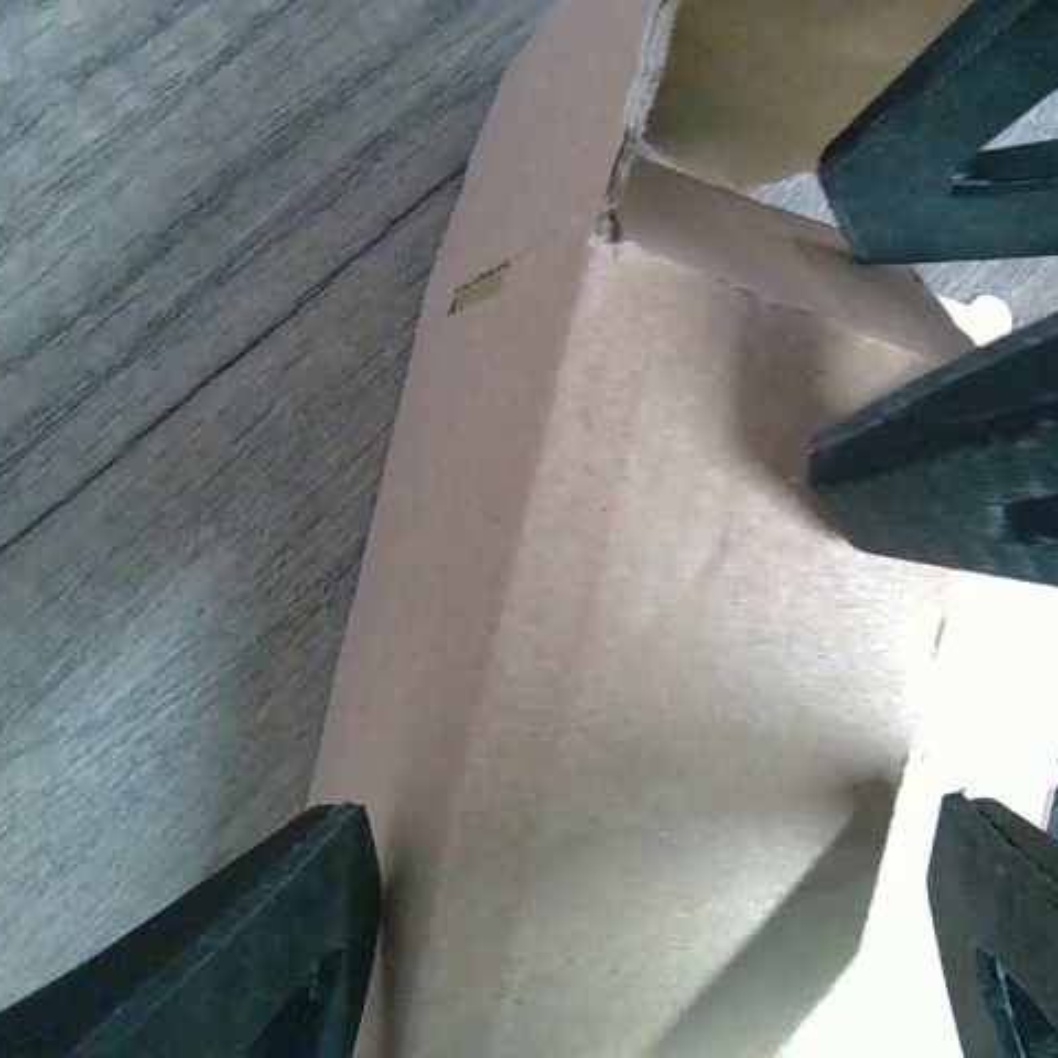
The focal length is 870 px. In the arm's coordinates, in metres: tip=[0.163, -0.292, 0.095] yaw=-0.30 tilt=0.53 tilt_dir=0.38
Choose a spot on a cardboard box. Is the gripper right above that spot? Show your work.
Cardboard box: at (649, 732)
Where the gripper would land: (655, 851)
Error right in the image ≈ -0.003 m
Error up in the image ≈ 0.016 m
Image right, in the arm's axes = (cos(yaw), sin(yaw)) = (cos(-0.30), sin(-0.30)) = (0.955, -0.296)
Image up, in the arm's axes = (-sin(yaw), cos(yaw)) = (0.296, 0.955)
Move = error right * image right + error up * image up = -0.003 * (0.955, -0.296) + 0.016 * (0.296, 0.955) = (0.002, 0.016) m
New position = tip + move = (0.163, -0.292) + (0.002, 0.016) = (0.165, -0.276) m
Length of the move = sqrt(0.002^2 + 0.016^2) = 0.016 m
Lined up (within 0.02 m)? 0.016 < 0.02, so yes
